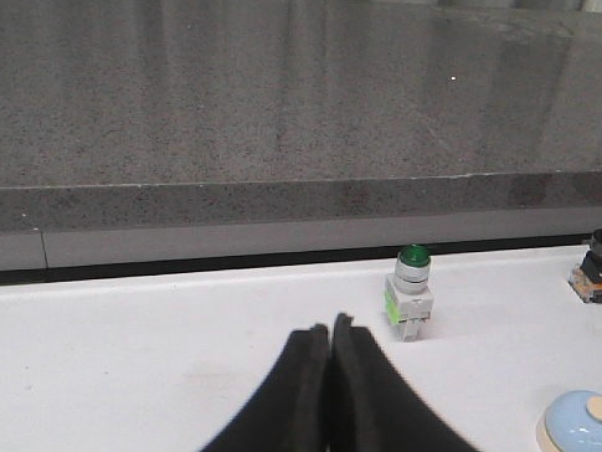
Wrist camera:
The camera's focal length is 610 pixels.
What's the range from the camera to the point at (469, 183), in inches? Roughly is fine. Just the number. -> 22
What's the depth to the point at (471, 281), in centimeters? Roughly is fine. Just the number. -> 58
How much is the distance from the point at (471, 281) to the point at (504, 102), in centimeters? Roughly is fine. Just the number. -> 26
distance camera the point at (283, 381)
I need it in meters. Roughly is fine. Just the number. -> 0.10
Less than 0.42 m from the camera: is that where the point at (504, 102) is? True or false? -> false
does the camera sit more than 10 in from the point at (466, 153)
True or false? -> true
